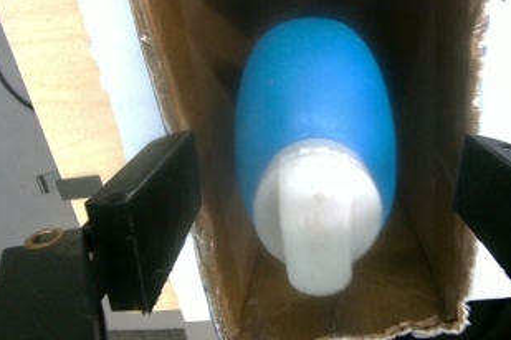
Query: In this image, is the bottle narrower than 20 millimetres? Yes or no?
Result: no
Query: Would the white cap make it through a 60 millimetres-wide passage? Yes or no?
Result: yes
